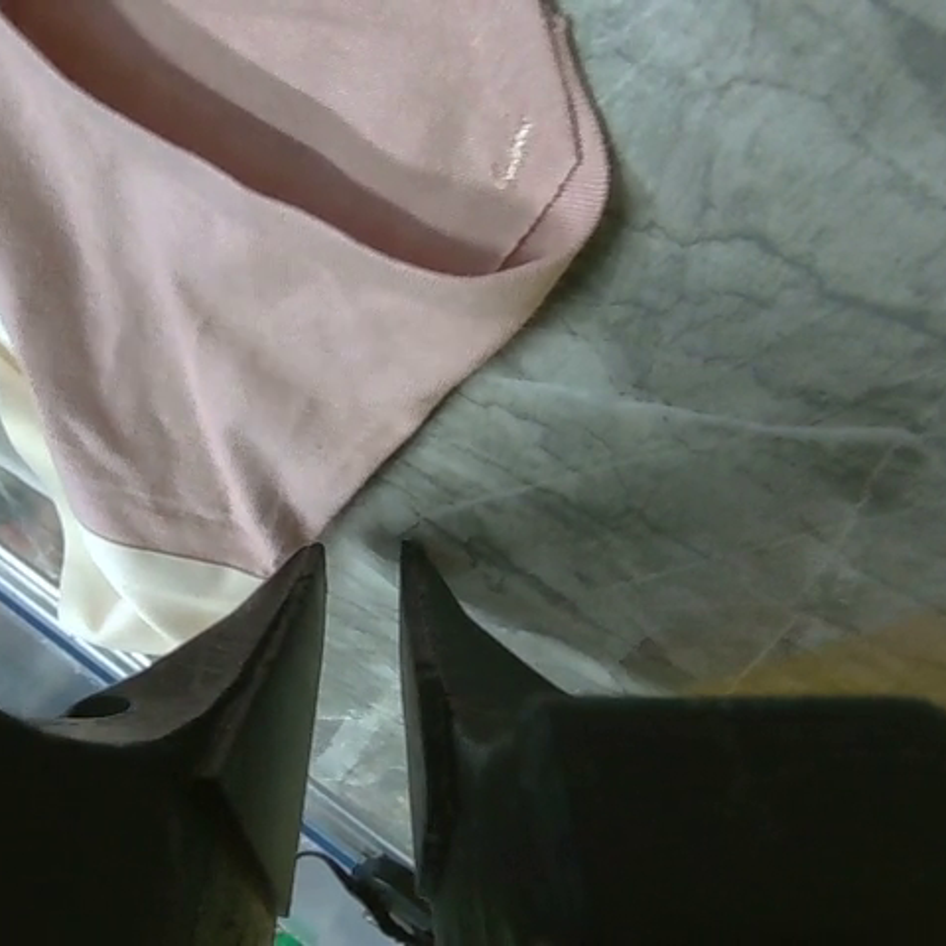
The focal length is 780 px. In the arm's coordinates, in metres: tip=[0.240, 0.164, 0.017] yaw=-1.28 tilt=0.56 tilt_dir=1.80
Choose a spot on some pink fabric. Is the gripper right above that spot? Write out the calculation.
Pink fabric: pixel (251, 225)
Where the gripper would land: (377, 541)
Offset right in the picture ≈ -0.014 m
Offset up in the picture ≈ 0.068 m
Picture right, in the arm's axes = (cos(yaw), sin(yaw)) = (cos(-1.28), sin(-1.28)) = (0.287, -0.958)
Picture up, in the arm's axes = (-sin(yaw), cos(yaw)) = (0.958, 0.287)
Move = offset right · picture right + offset up · picture up = -0.014 · (0.287, -0.958) + 0.068 · (0.958, 0.287) = (0.061, 0.033) m
Target = tip + move = (0.240, 0.164) + (0.061, 0.033) = (0.301, 0.197) m
Distance to move = √(0.061² + 0.033²) = 0.069 m
Lined up (within 0.02 m)? 0.069 ≥ 0.02, so no
